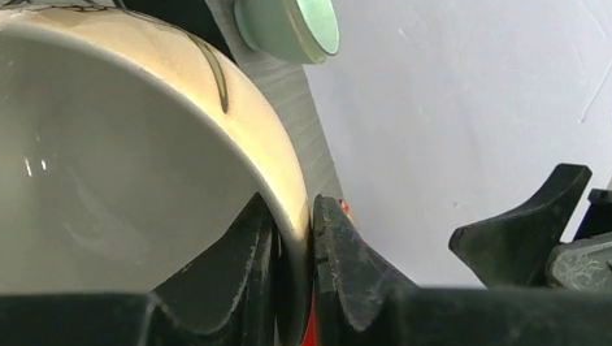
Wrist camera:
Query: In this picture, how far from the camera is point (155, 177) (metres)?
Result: about 0.165 metres
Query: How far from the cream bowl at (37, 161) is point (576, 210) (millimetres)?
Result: about 319 millimetres
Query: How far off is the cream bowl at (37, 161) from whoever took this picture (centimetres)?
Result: about 16.2 centimetres
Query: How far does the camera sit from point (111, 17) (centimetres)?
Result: about 11.1 centimetres
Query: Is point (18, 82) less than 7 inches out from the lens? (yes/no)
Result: yes
